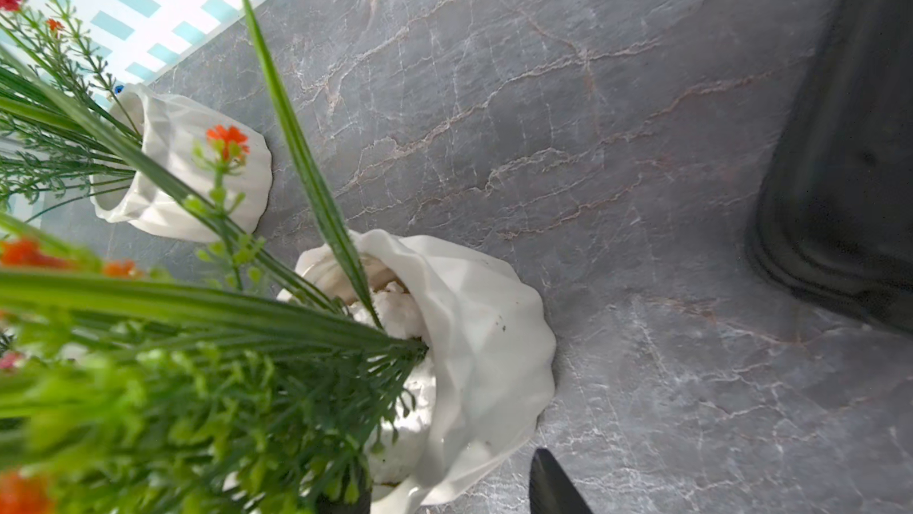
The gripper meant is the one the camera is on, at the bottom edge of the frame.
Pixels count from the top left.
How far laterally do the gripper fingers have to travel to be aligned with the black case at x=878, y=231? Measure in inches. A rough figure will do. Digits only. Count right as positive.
3
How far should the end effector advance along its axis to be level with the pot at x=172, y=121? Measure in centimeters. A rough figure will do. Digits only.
18
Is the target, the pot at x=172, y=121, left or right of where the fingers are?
left
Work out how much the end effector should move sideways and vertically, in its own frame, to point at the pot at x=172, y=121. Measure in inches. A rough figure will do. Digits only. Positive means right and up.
(-7, 2)
